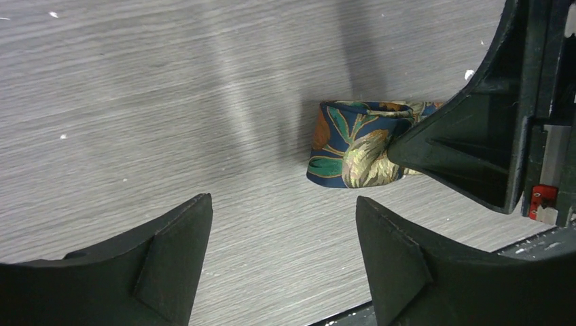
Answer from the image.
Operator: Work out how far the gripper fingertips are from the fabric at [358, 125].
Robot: 7.5 cm
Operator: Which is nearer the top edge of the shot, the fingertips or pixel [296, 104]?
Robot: pixel [296, 104]
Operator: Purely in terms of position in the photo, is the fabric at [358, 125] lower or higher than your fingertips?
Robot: higher
